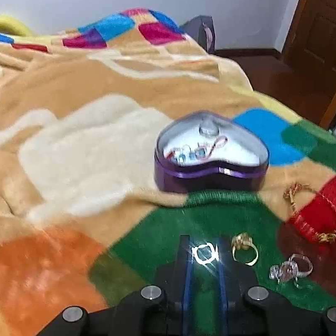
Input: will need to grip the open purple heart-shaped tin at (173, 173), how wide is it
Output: 10.0 cm
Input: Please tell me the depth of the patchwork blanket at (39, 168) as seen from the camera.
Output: 21.1 cm
